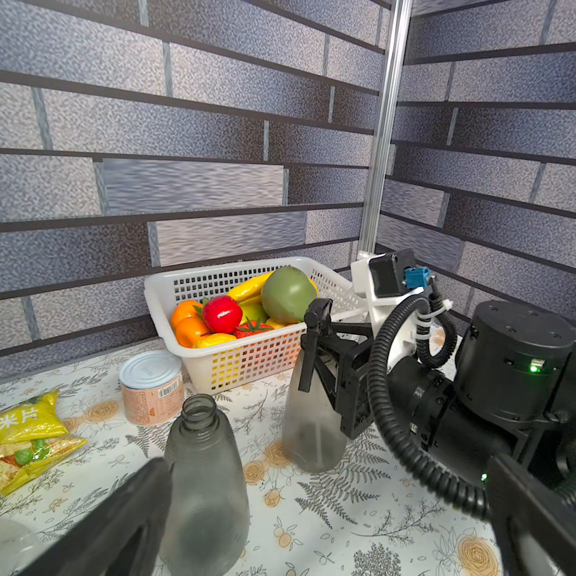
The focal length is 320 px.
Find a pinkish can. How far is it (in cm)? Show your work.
Pixel: (152, 370)
Edges: (147, 352), (159, 424)
Size in the image = sqrt((159 - 147)^2 + (424 - 352)^2) = 73 px
Physical size ≈ 9.4 cm
Distance from the camera = focal length * physical size / size in the image = 320 * 9.4 / 73 = 41.2 cm
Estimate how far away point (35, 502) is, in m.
0.331
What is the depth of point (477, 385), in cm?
20.5
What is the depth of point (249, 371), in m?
0.496
